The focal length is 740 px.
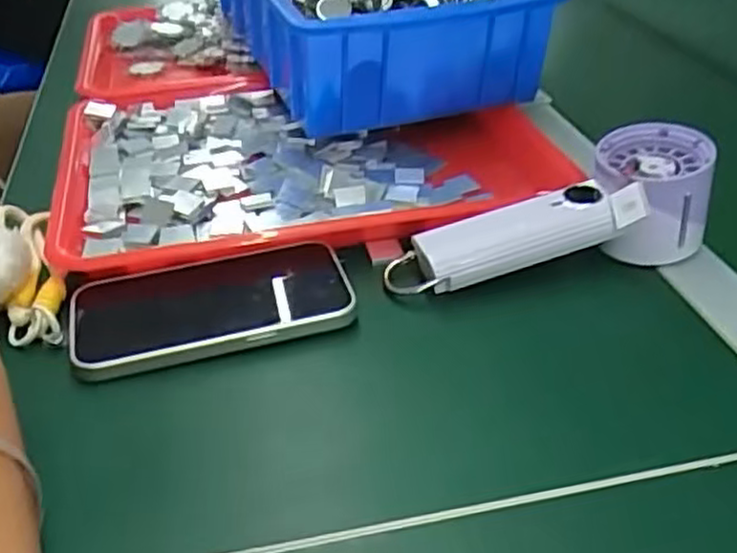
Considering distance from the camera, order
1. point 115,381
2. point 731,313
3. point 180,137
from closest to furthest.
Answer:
1. point 115,381
2. point 731,313
3. point 180,137

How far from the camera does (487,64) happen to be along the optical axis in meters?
0.519

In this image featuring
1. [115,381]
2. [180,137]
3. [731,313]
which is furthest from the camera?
[180,137]

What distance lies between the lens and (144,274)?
414 mm

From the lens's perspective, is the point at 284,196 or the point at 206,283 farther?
the point at 284,196

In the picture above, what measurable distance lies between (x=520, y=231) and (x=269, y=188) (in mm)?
172

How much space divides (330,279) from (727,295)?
0.221m

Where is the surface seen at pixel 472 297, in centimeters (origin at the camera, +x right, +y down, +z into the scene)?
(5.8, 1.1, 41.5)

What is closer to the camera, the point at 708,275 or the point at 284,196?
the point at 708,275

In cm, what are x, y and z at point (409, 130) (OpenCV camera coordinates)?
(2.9, -10.4, 52.7)

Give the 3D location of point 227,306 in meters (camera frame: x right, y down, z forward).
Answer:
(-0.077, 0.016, 0.401)

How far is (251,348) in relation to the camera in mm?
381

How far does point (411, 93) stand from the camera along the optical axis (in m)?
0.516

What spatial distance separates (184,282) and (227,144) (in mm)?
160

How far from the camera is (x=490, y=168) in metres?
0.529

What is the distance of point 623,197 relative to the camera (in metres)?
0.406

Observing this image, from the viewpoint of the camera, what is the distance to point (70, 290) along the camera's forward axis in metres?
0.407

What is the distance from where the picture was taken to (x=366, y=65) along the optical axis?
1.604 feet

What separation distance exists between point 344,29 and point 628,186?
7.56 inches

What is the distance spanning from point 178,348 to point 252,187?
6.47 inches

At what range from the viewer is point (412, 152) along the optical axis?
1.735 ft

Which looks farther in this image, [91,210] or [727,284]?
[91,210]

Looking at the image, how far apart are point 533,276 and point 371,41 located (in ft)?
0.591
